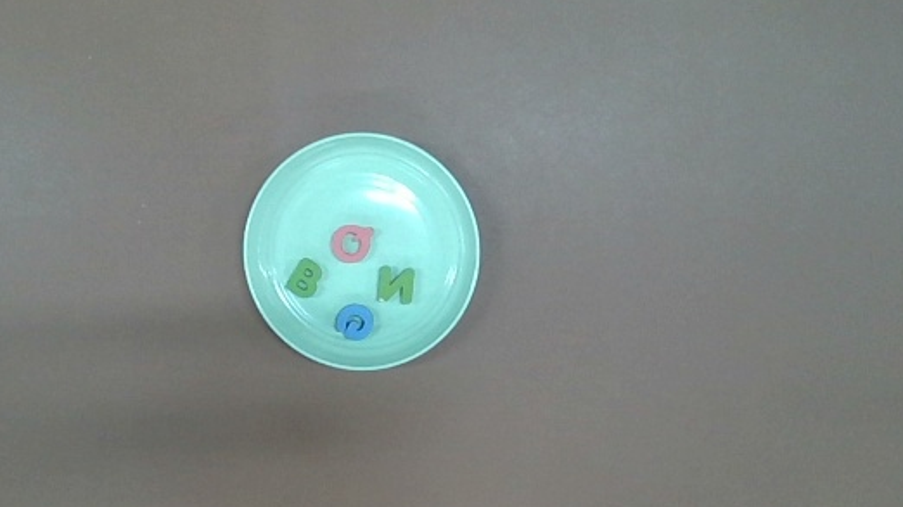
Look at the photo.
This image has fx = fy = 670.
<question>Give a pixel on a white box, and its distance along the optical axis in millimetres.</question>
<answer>not in this picture</answer>
